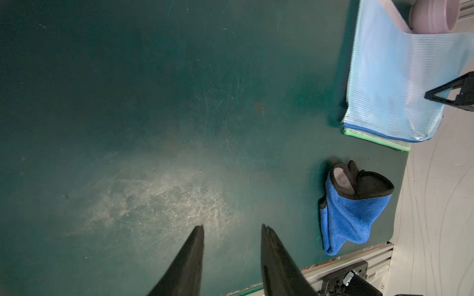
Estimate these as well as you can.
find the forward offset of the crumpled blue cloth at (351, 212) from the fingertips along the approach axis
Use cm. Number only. 14.4
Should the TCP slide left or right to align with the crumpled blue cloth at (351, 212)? right
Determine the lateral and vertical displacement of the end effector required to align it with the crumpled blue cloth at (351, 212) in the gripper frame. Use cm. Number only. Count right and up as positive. 20.1, -14.0
